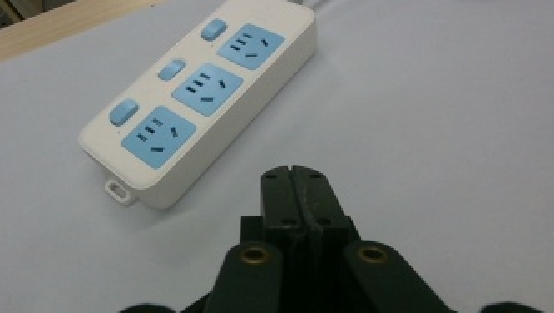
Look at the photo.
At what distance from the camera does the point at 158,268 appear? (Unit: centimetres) 19.2
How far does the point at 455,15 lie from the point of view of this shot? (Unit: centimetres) 27.5
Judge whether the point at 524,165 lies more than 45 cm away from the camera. nope
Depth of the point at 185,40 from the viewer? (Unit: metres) 0.248
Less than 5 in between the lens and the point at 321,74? nope
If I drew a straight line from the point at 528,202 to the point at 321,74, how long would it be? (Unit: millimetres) 144
